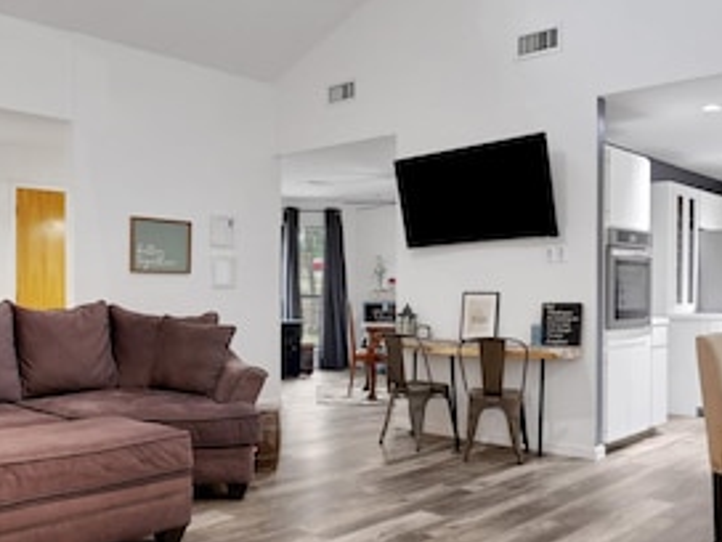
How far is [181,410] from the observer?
386 centimetres

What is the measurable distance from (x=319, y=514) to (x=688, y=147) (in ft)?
16.5

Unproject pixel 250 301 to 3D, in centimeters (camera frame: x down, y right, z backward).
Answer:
(29, -105, -690)

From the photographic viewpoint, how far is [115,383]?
4.54 m

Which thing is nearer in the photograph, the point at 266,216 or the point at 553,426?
the point at 553,426

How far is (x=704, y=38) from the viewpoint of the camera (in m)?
4.87

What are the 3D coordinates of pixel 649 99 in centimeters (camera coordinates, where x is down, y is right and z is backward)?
(-112, 187, -538)

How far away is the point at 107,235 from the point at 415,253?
2.48 m

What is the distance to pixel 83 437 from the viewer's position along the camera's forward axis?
114 inches

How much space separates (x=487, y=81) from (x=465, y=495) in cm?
307

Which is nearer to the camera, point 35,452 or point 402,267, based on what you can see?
point 35,452

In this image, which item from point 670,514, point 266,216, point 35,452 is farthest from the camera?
point 266,216

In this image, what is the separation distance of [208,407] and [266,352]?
306 centimetres

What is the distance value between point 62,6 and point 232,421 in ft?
11.3

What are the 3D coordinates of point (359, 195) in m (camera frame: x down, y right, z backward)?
(-0.99, -0.08, -10.24)

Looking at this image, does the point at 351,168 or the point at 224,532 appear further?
the point at 351,168

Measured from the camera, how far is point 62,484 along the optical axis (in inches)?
106

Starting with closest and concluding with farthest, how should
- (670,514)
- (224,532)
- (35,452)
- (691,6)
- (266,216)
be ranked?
(35,452)
(224,532)
(670,514)
(691,6)
(266,216)

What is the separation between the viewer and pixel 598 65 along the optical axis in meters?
5.27

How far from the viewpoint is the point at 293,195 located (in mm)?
10072

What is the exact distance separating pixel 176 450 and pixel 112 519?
38 cm

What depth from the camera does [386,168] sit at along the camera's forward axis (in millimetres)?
8188

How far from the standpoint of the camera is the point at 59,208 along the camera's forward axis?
7485 millimetres
